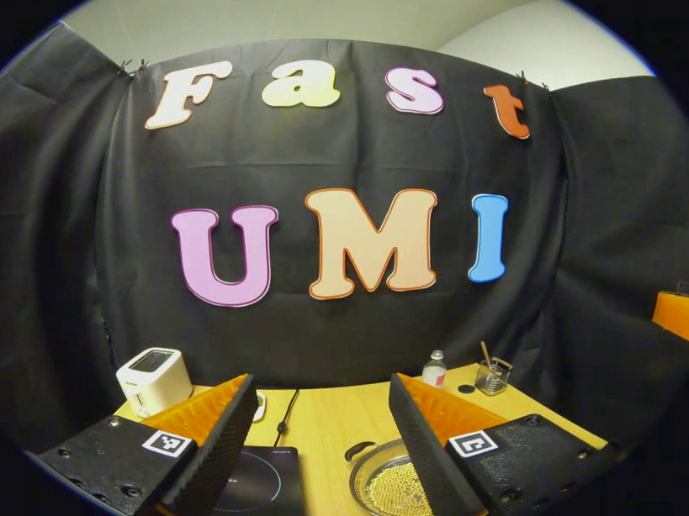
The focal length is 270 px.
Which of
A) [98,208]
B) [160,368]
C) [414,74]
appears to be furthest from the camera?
[414,74]

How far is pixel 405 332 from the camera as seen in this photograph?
73.8 cm

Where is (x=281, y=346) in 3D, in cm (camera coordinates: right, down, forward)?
(-17.1, 27.9, 69.0)

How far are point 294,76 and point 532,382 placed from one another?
157.8cm

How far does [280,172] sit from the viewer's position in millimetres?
678

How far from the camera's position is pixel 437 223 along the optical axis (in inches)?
28.47

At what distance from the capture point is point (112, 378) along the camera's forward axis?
1.828ft

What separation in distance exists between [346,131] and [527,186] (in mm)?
641

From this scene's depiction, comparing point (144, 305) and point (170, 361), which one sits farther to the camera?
point (144, 305)

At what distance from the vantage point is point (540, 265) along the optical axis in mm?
745

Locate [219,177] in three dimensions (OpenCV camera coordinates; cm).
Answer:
(-34.8, -25.8, 66.5)

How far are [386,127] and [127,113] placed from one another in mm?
947

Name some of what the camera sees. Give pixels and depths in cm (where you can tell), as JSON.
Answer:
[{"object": "little bottle", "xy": [432, 369], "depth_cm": 59.4}, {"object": "white toaster", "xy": [154, 380], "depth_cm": 43.4}, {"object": "table", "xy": [324, 422], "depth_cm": 54.7}, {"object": "pot", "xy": [387, 486]}]

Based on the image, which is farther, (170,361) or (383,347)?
(383,347)

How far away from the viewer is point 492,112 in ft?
2.383

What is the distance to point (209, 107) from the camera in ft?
2.163

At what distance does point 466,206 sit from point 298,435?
2.695ft

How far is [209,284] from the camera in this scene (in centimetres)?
66.3
